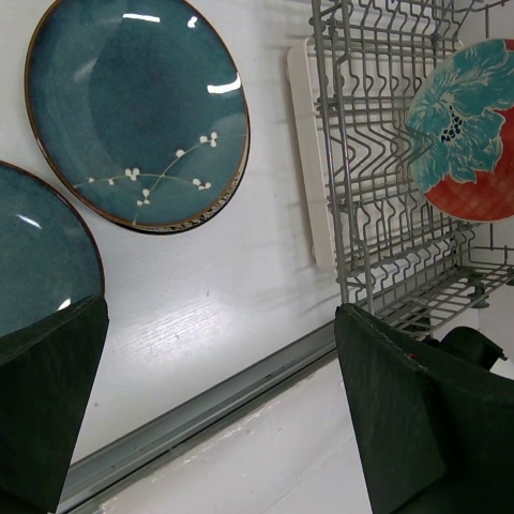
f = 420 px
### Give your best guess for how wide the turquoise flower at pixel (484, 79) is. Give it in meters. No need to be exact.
0.12

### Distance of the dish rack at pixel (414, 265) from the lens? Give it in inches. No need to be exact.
26

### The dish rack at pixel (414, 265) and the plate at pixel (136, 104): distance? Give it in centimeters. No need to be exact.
49

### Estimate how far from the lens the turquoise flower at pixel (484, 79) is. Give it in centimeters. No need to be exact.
51

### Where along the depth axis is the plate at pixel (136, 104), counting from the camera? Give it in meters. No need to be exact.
0.39

